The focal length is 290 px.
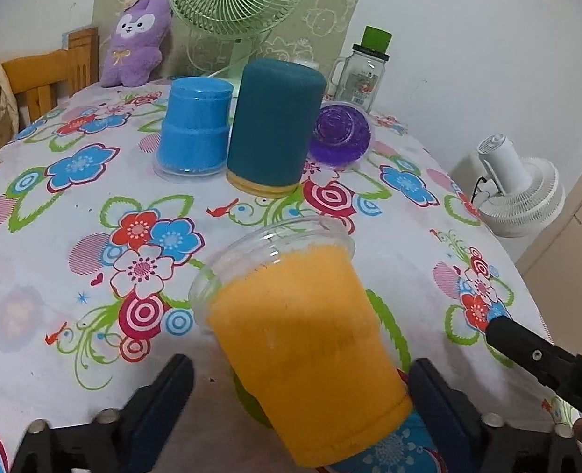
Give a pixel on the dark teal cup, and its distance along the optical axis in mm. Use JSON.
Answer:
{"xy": [271, 126], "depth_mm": 204}

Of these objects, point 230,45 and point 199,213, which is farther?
point 230,45

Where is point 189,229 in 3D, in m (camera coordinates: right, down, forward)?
(-0.072, -0.006, 0.197)

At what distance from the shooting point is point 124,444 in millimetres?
52

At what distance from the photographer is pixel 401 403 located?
0.086 metres

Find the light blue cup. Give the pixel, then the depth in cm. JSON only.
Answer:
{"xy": [195, 130], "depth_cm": 21.7}

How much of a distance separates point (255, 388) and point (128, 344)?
8.0 centimetres

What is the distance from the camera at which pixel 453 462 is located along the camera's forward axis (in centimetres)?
5.4

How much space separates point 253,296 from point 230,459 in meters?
0.078

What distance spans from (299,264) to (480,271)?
9.36 inches

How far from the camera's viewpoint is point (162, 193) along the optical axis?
22.3 cm

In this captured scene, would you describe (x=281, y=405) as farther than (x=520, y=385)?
No

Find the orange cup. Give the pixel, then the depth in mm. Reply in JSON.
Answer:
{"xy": [296, 339], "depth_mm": 87}

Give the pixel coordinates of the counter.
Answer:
(39, 241)

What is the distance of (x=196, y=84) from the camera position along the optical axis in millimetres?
207

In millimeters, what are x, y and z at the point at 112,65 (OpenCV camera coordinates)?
(-364, -369, 431)

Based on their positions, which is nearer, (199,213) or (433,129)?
(199,213)

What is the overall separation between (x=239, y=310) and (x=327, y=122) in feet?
0.908

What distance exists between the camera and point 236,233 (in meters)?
0.203

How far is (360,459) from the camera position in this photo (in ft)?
0.344

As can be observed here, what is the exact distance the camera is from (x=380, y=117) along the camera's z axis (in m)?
0.581
